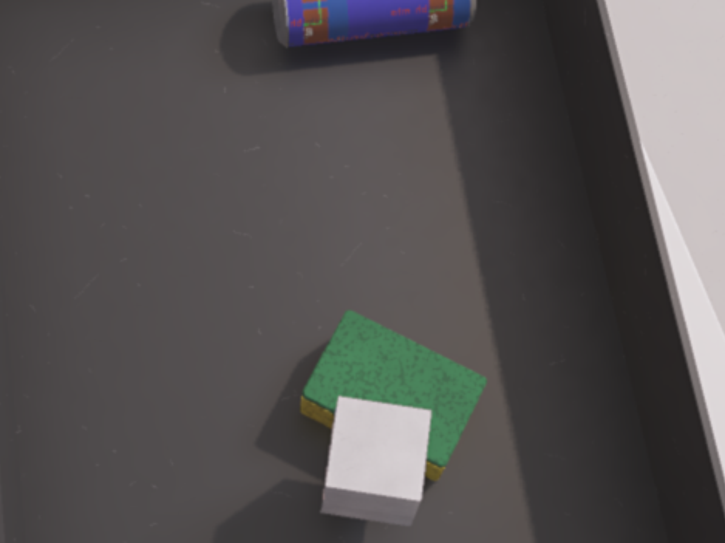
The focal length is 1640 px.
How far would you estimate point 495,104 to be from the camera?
1.122m

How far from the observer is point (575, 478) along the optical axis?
1033 mm

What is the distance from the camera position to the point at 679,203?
6.000ft

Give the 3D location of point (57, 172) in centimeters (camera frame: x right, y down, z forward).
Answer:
(-20.2, -6.6, 107.9)

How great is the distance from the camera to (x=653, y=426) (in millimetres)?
1023

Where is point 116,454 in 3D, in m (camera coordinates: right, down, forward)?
(-0.153, 0.113, 1.015)

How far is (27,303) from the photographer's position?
104.5 cm

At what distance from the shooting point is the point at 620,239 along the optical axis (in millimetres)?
1040

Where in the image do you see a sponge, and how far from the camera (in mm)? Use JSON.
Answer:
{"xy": [393, 379], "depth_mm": 1006}

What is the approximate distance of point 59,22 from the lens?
1.119m

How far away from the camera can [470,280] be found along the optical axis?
3.526 ft

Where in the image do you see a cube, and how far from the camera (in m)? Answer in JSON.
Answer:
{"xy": [376, 461], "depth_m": 0.930}
